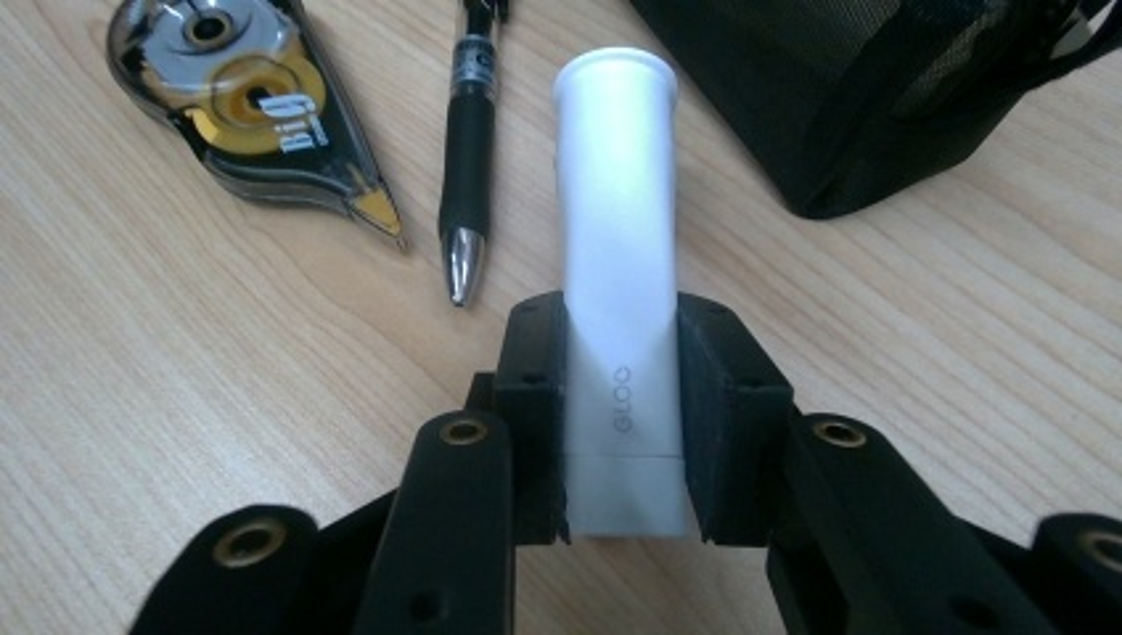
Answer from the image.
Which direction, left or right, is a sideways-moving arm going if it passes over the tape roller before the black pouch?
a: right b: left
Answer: a
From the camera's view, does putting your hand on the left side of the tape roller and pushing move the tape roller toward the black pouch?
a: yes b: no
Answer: a
